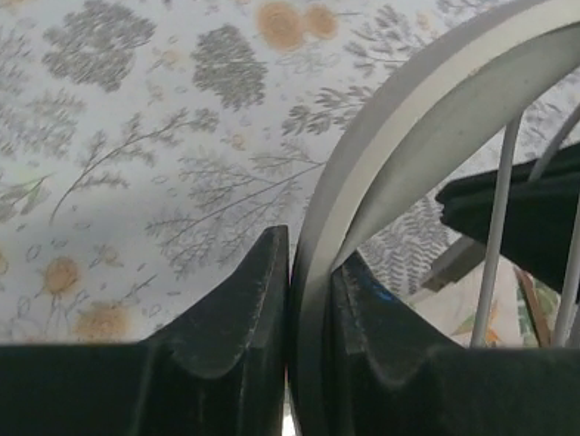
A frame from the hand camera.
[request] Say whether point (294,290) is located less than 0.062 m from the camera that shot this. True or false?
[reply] False
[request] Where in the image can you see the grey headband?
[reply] (444,82)
